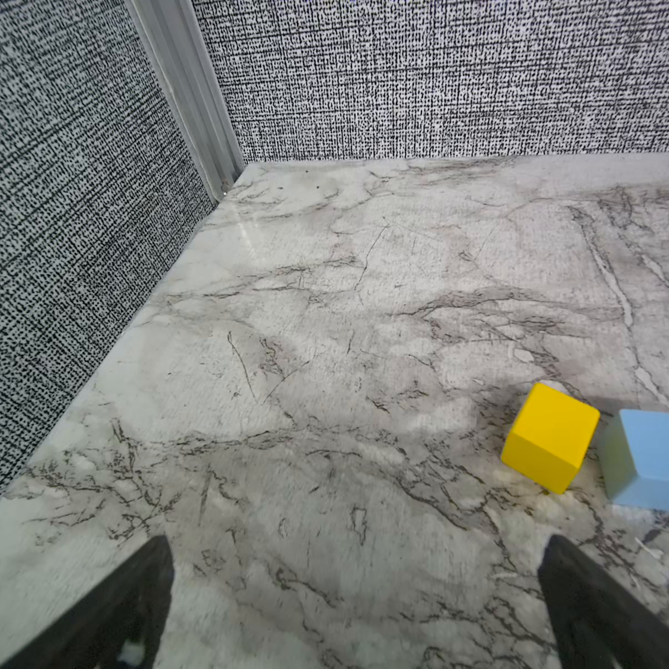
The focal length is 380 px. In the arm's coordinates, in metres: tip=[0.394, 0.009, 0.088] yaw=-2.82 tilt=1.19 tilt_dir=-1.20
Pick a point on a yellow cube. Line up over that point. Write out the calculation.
Yellow cube: pixel (550, 436)
Spot straight below the gripper: (372, 606)
Offset right in the image ≈ 0.082 m
Offset up in the image ≈ 0.053 m
Image right, in the arm's axes = (cos(yaw), sin(yaw)) = (cos(-2.82), sin(-2.82)) = (-0.949, -0.316)
Image up, in the arm's axes = (-sin(yaw), cos(yaw)) = (0.316, -0.949)
Move = offset right · image right + offset up · image up = 0.082 · (-0.949, -0.316) + 0.053 · (0.316, -0.949) = (-0.061, -0.076) m
Goal = tip + move = (0.394, 0.009) + (-0.061, -0.076) = (0.333, -0.067) m
Distance to move = √((-0.061)² + (-0.076)²) = 0.097 m
Lined up already (within 0.02 m)? 0.097 ≥ 0.02, so no
